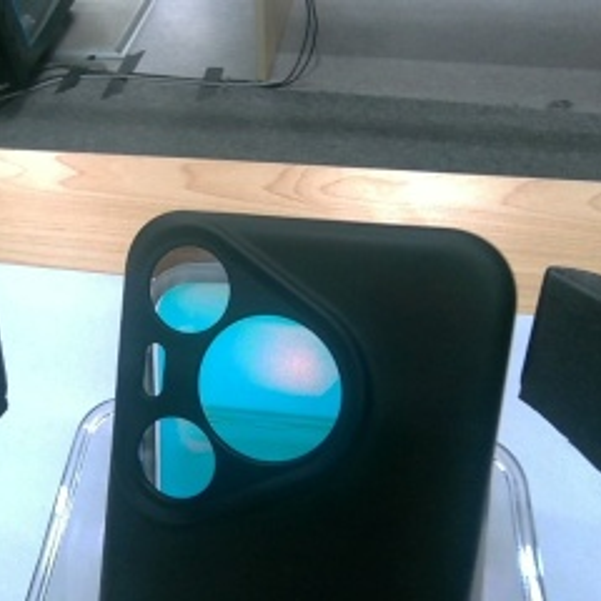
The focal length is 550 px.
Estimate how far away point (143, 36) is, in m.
1.635
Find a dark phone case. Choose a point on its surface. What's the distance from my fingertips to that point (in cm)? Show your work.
Where the fingertips would meet: pixel (267, 332), depth: about 11.2 cm
Dark phone case: pixel (349, 522), depth: about 11.3 cm
Forward = object depth - fingertip depth = 11.3 - 11.2 = 0.1 cm
Right of the fingertips: about 1.7 cm
Down from the fingertips: about 4.0 cm
Total distance = sqrt(forward^2 + right^2 + down^2) = sqrt(0.1^2 + 1.7^2 + 4.0^2) = 4.3 cm
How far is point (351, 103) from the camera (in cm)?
140.3
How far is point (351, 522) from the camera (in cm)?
11.3
